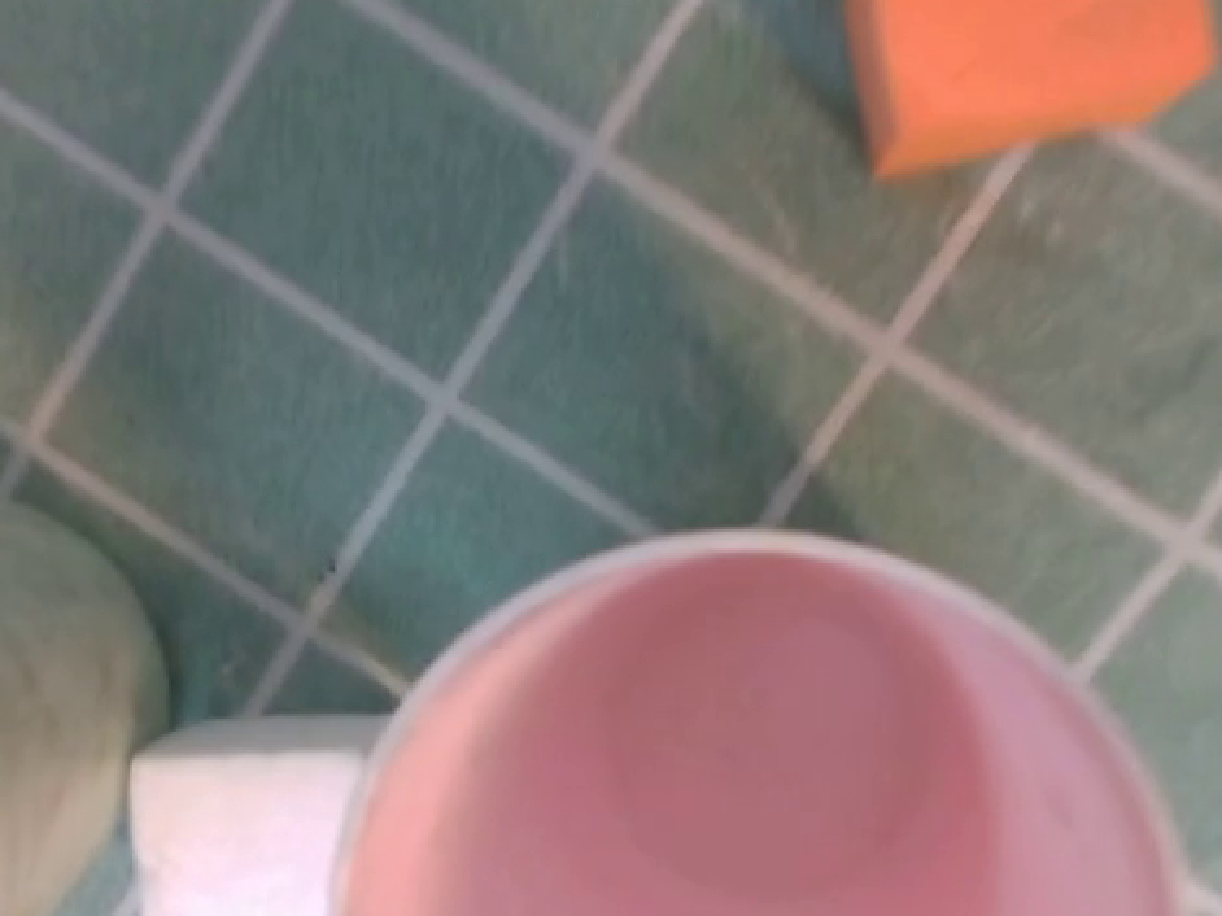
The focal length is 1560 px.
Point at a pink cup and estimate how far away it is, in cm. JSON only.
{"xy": [722, 766], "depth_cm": 22.8}
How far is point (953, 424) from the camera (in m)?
0.24
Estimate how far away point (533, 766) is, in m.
0.20
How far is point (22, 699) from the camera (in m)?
0.18
